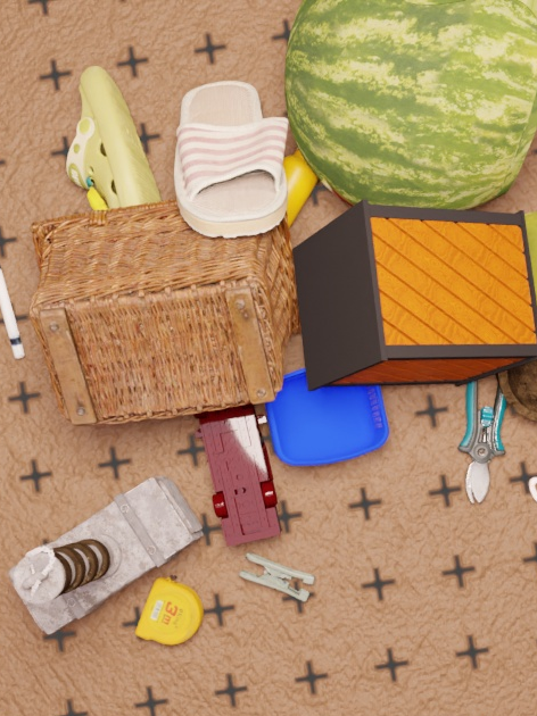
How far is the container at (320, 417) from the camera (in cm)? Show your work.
Edges: (266, 417), (386, 417)
Real size across the view: about 12.0 cm
Size in the image = 386 - 266 = 120 px
Focal length: about 1040 px
Distance = focal length * real size / size in the image = 1040 * 12.0 / 120 = 104.0 cm
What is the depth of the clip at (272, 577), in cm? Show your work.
Edges: (240, 571), (310, 596)
Real size across the view: about 7.5 cm
Size in the image = sqrt((310 - 240)^2 + (596 - 571)^2) = 74 px
Distance = focal length * real size / size in the image = 1040 * 7.5 / 74 = 105.4 cm
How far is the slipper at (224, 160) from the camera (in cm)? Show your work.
Edges: (231, 81), (231, 238)
Real size across the view: about 14.9 cm
Size in the image = 238 - 81 = 157 px
Distance = focal length * real size / size in the image = 1040 * 14.9 / 157 = 98.7 cm
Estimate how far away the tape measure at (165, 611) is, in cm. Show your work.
Edges: (185, 585), (159, 643)
Real size across the view: about 6.5 cm
Size in the image = sqrt((185 - 159)^2 + (643 - 585)^2) = 64 px
Distance = focal length * real size / size in the image = 1040 * 6.5 / 64 = 105.6 cm
